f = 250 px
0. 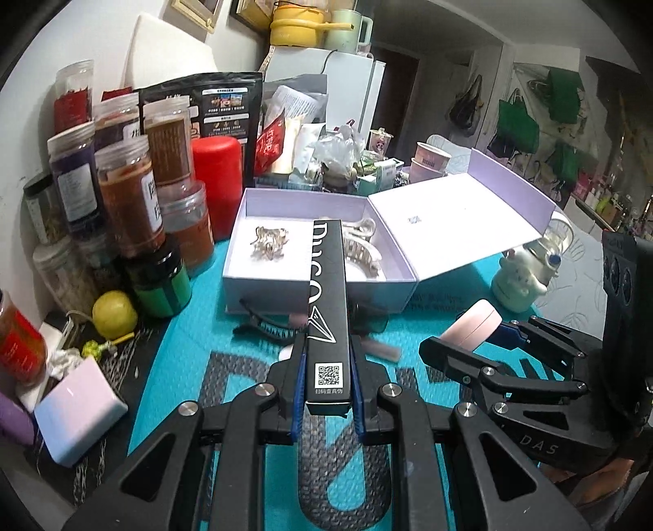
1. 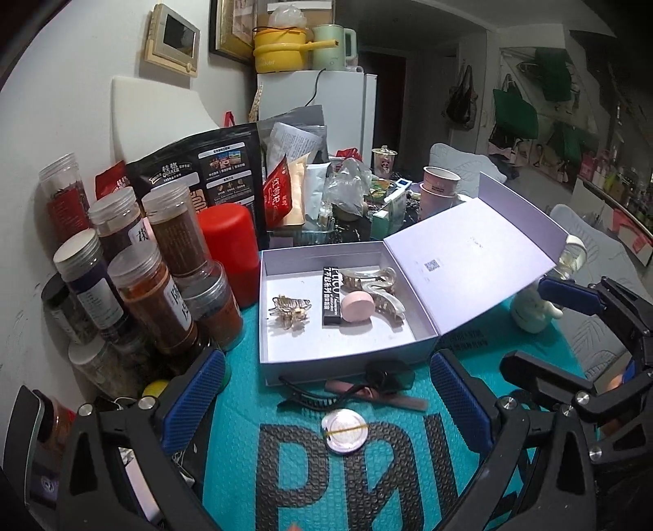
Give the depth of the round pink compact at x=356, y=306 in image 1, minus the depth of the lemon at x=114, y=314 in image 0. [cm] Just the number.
15.9

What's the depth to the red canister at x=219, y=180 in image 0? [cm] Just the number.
31.1

